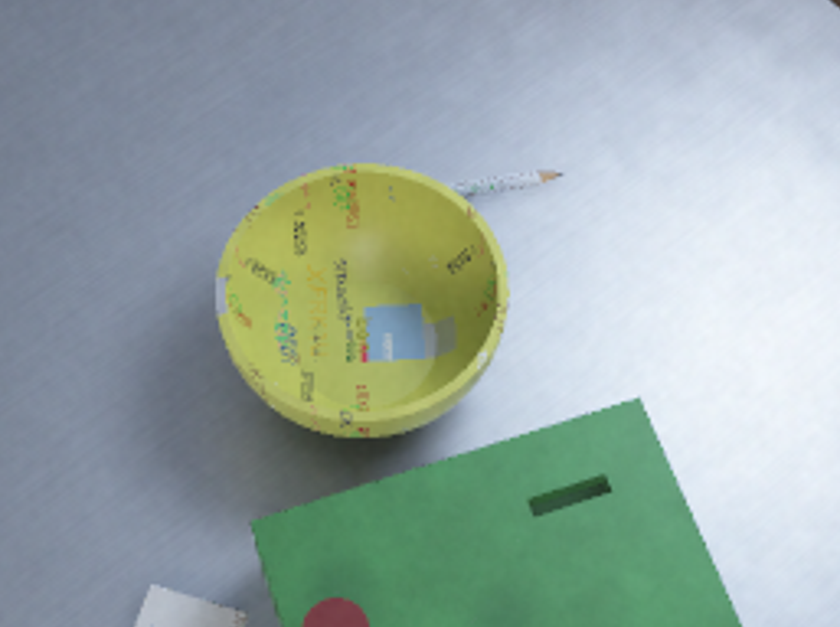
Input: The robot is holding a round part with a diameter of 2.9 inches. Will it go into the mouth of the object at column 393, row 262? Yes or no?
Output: yes
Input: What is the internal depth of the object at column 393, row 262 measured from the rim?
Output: 2.3 inches
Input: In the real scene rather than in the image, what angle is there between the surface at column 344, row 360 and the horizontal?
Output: 0 degrees
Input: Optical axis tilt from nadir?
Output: 28 degrees
